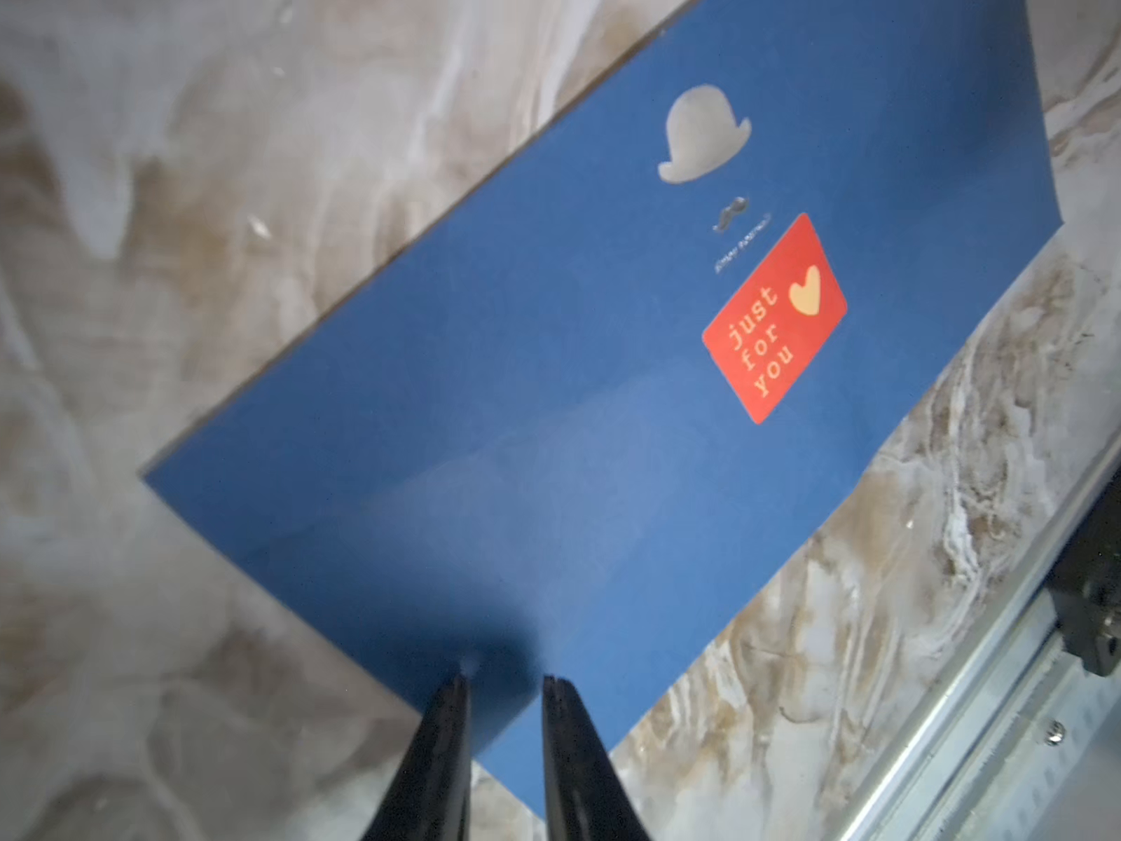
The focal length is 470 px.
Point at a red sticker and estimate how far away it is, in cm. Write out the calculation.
Location: (775, 322)
Edges: (728, 383), (827, 260)
Apparent size = sqrt((827 - 728)**2 + (383 - 260)**2) = 158 px
Physical size ~ 3.8 cm
Distance = focal length * physical size / apparent size = 470 * 3.8 / 158 = 11.3 cm
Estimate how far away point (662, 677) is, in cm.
11.6
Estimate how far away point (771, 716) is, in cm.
13.7
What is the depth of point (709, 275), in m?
0.10
